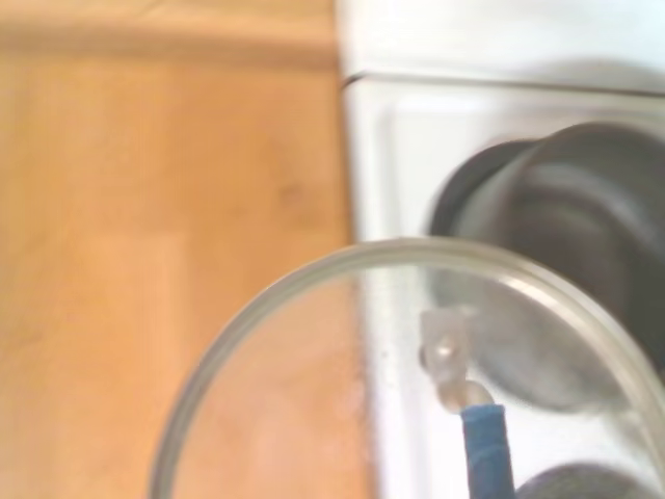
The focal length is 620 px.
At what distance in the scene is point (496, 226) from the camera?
0.358 m

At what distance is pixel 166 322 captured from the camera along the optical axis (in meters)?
0.366

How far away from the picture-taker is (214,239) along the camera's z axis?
38.1 cm

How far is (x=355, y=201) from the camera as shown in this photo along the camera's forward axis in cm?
41.6

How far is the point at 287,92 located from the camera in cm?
40.7

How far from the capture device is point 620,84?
47.5cm

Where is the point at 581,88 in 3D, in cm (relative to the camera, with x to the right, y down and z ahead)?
(18.1, -12.4, 47.3)

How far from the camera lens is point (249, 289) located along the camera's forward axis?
15.02 inches

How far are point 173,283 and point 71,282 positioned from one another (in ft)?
0.181

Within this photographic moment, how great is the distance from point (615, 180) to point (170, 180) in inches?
11.42

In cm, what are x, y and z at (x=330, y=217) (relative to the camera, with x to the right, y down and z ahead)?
(-0.7, -2.3, 39.9)

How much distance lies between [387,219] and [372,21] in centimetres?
13.6

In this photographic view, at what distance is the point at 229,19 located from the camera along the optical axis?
0.404m

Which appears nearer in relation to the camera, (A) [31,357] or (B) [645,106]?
(A) [31,357]

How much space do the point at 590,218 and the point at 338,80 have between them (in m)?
0.202

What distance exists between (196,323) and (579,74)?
1.077ft

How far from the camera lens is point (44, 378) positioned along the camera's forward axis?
34.4 cm

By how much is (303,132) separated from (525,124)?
16.9 centimetres

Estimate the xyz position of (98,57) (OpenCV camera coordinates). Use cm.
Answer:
(-14.6, -11.7, 37.8)
